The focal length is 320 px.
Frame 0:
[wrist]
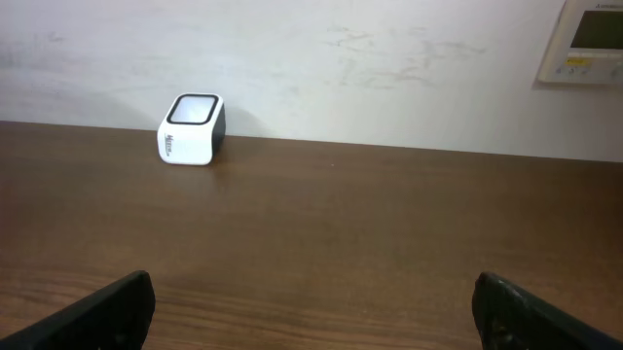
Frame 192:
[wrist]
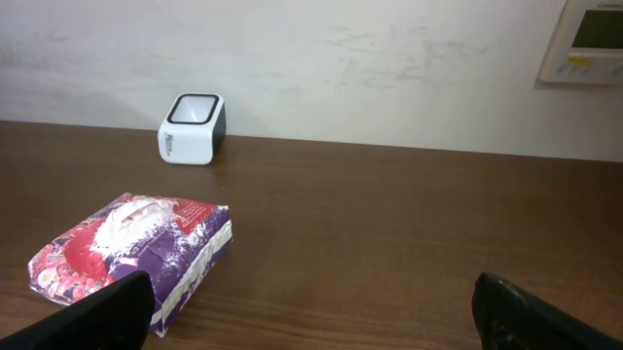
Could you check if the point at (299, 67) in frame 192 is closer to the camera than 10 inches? Nope.
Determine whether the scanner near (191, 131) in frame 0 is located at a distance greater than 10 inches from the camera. Yep.
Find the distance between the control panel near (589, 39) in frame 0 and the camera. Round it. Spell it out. Nineteen inches.
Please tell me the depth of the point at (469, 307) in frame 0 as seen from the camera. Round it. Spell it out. Twelve inches.
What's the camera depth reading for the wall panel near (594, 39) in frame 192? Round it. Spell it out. Nineteen inches.
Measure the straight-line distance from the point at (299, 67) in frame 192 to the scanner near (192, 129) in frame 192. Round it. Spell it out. Nine inches.
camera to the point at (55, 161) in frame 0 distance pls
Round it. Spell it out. Twenty-one inches.
